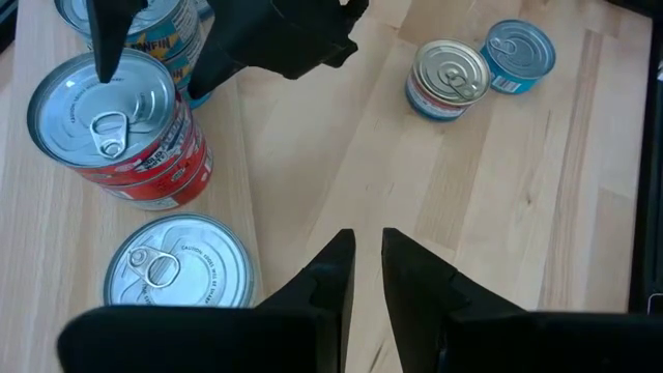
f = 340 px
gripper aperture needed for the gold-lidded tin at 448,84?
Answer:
roughly 8.1 centimeters
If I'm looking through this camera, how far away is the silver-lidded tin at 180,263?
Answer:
roughly 21.3 centimeters
